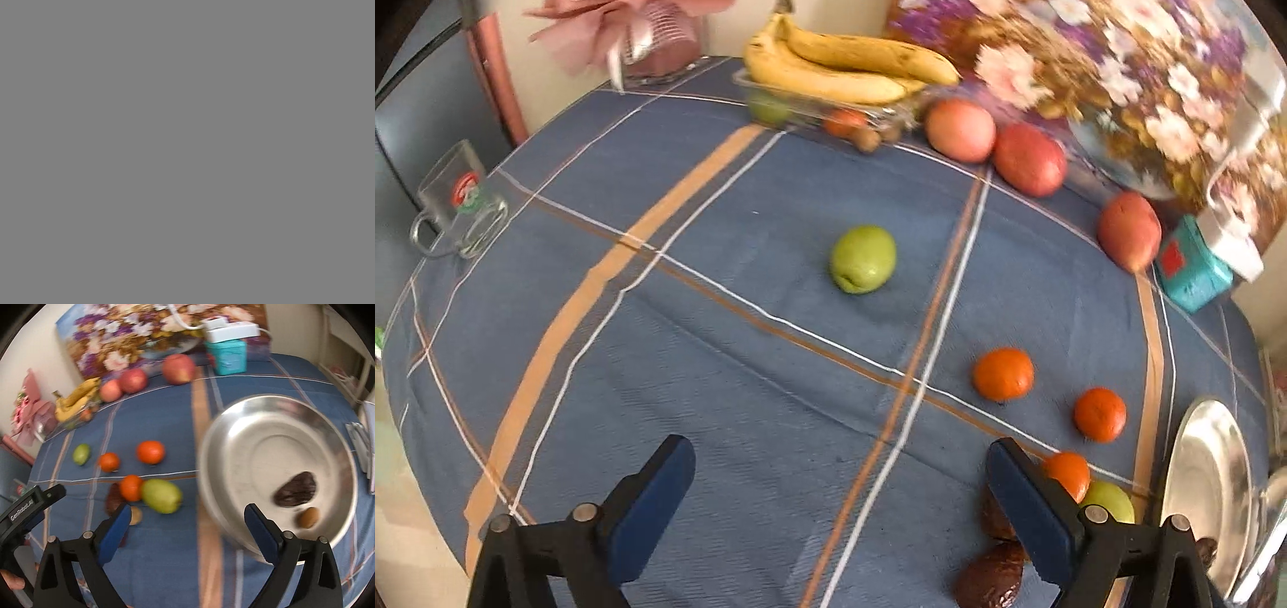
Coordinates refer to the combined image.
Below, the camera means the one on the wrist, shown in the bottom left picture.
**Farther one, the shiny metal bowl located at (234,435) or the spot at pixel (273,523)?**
The shiny metal bowl located at (234,435).

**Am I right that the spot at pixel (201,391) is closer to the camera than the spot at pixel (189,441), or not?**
No.

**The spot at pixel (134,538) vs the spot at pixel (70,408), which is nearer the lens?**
The spot at pixel (134,538).

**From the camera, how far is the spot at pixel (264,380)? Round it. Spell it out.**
Ten inches.

